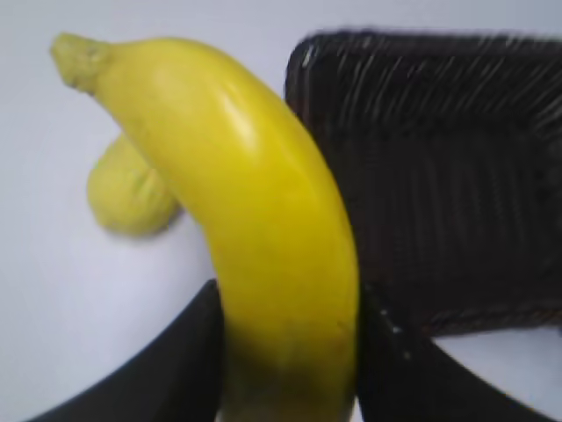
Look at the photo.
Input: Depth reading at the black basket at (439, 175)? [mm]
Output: 410 millimeters
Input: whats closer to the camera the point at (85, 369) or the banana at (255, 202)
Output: the banana at (255, 202)
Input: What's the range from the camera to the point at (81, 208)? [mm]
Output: 337 millimeters
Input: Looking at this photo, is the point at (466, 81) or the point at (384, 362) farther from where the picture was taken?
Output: the point at (466, 81)
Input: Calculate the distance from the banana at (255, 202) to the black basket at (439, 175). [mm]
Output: 357 millimeters
